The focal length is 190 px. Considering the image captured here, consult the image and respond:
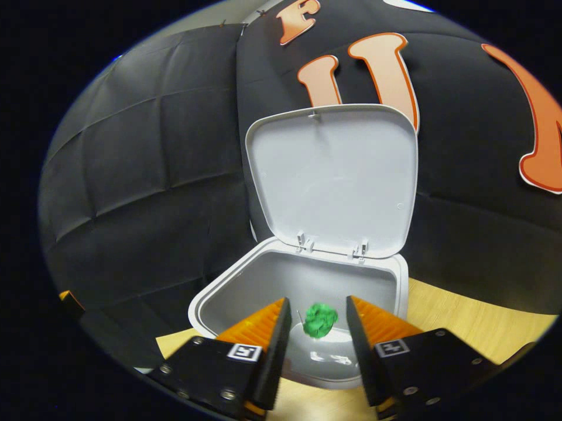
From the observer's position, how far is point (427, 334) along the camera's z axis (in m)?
0.050

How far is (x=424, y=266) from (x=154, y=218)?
105.2 centimetres

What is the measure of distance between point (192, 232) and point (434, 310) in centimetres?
91.7

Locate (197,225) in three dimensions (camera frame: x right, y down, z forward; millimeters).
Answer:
(-357, 68, 749)

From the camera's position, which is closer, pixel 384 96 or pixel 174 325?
pixel 384 96

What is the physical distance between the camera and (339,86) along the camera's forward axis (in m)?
0.377

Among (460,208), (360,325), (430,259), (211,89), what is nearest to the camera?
(360,325)

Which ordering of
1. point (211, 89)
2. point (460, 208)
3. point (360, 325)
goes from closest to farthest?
point (360, 325) < point (460, 208) < point (211, 89)

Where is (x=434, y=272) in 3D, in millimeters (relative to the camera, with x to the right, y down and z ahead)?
(439, 207, 388)

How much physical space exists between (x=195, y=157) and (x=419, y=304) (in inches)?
38.17

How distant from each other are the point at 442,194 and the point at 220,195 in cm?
78.5

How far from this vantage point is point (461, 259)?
0.997ft

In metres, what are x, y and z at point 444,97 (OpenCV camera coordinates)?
(0.322, -0.280, 0.209)

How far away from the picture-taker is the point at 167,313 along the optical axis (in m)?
0.839

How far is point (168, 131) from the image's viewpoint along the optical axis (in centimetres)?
60.8

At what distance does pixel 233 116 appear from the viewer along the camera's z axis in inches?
28.42

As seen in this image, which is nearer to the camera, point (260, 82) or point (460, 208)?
point (460, 208)

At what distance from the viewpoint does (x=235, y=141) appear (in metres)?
0.769

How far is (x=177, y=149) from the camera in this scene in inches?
24.86

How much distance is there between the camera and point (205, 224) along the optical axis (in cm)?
76.8

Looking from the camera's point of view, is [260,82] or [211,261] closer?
[260,82]

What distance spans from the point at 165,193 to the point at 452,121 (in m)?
0.948

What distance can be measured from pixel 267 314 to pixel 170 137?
2.570 feet
